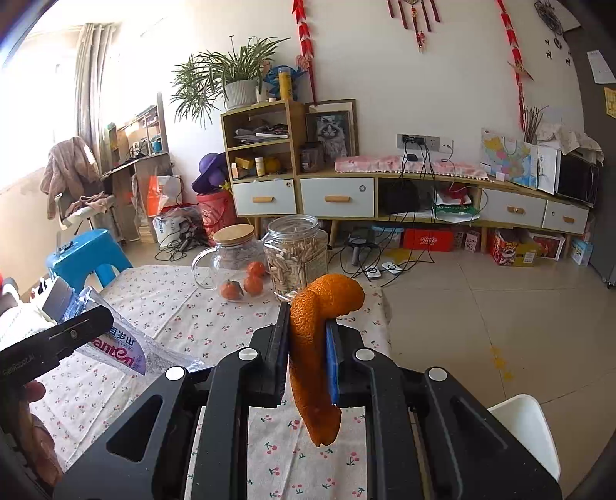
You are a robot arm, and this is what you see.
Question: what depth is the point at <478, 113> at
Answer: 92.8 centimetres

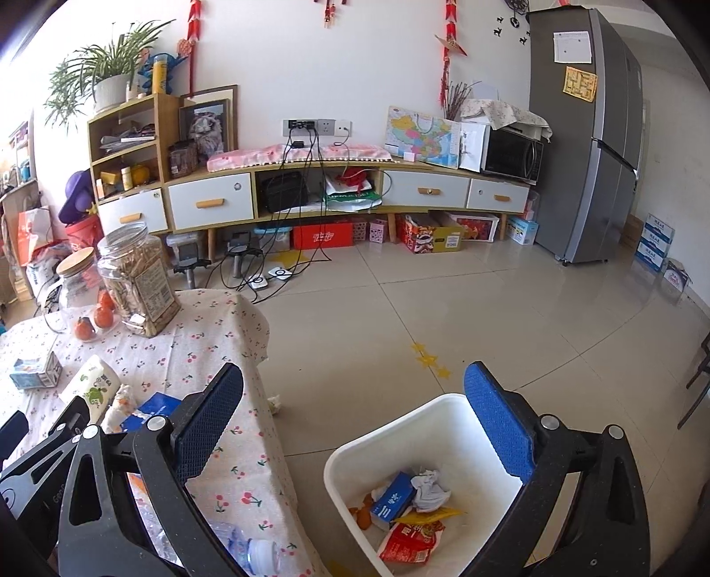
Question: what depth is the point at <560, 196> at
Answer: 123.1 centimetres

